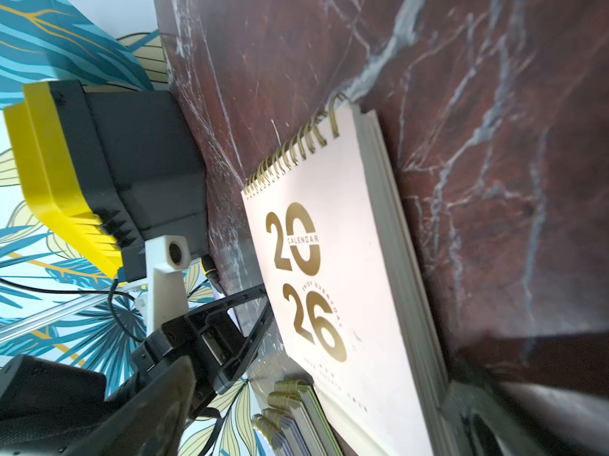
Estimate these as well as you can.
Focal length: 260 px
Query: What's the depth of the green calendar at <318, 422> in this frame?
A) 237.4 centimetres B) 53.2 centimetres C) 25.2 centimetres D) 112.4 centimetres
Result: C) 25.2 centimetres
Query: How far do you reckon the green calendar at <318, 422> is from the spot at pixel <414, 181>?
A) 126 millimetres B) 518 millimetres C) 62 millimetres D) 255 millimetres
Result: D) 255 millimetres
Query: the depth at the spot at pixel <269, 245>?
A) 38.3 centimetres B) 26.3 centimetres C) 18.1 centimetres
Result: C) 18.1 centimetres
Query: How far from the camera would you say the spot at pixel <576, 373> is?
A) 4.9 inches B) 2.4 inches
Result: B) 2.4 inches
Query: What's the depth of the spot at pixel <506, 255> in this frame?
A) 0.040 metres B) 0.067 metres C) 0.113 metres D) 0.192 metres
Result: B) 0.067 metres
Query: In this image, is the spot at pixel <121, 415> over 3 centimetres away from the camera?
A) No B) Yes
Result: B) Yes
